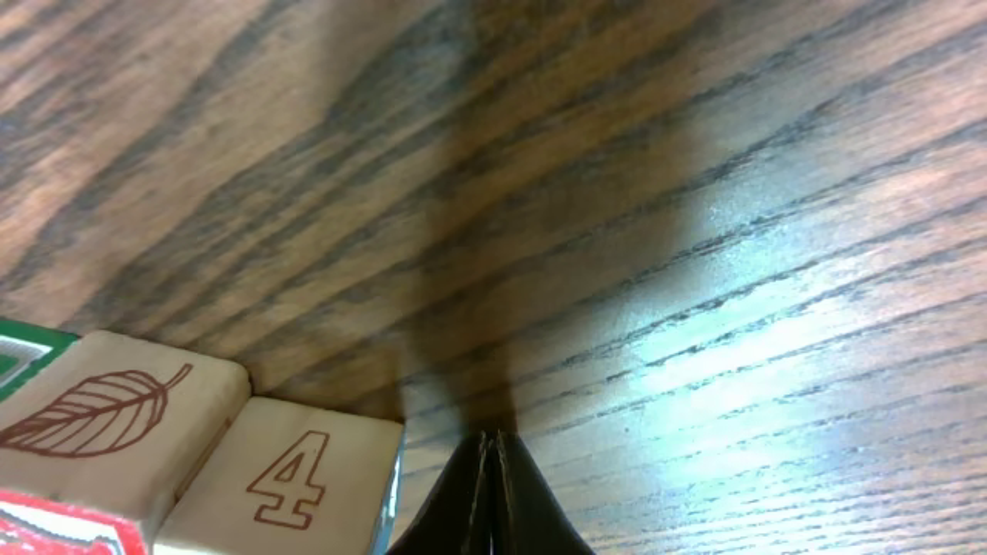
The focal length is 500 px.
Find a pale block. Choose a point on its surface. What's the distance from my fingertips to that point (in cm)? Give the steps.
Where the fingertips would meet: pixel (487, 459), depth ≈ 9.5 cm
Pale block: pixel (293, 492), depth ≈ 7.3 cm
Ahead = object depth − fingertip depth = 7.3 − 9.5 = -2.2 cm
Right of the fingertips ≈ -2.9 cm
Down from the fingertips ≈ -0.3 cm
Distance = √(ahead² + right² + down²) = √((-2.2)² + (-2.9)² + (-0.3)²) = 3.7 cm
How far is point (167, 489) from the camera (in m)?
0.067
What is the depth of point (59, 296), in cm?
8.8
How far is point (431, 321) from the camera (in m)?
0.083
